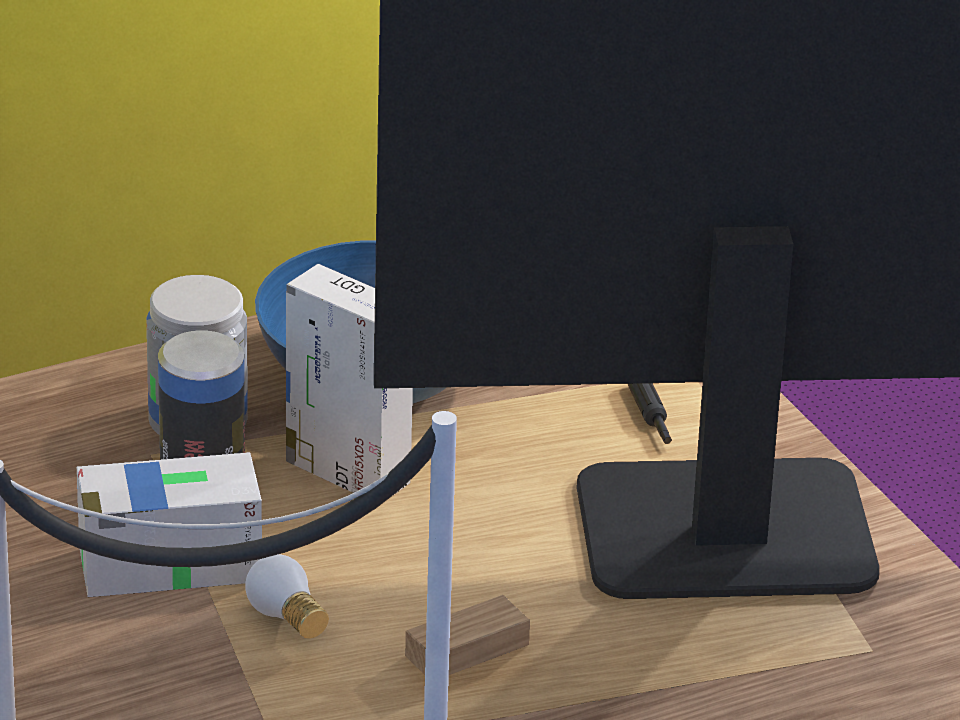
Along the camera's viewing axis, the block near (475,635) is 2.79 m out.
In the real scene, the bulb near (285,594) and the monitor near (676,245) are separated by 0.39 m, point to point.
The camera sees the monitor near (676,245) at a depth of 2.80 m.
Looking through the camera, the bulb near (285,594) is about 2.81 m away.
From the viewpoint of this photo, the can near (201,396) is 2.90 m away.
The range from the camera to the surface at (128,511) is 2.82 m.
